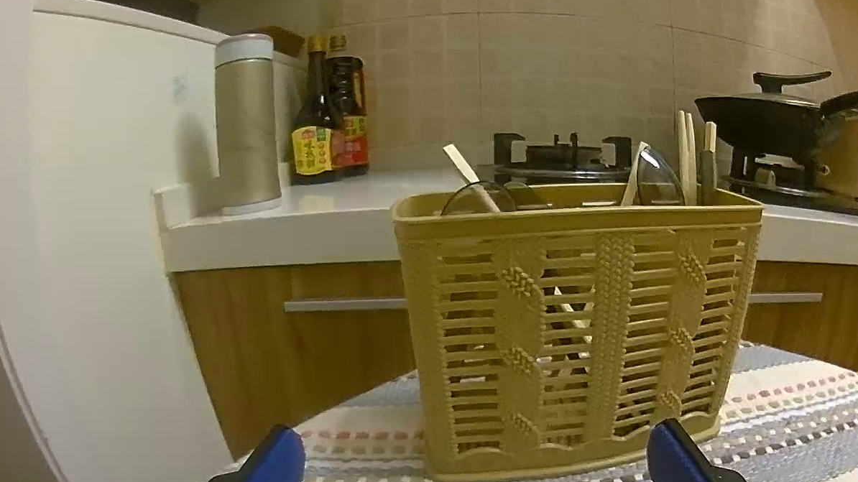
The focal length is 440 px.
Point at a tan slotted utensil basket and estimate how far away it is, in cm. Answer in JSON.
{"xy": [563, 327], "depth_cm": 19.5}
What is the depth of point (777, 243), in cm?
38.7
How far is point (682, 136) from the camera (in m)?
0.24
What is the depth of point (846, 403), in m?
0.24
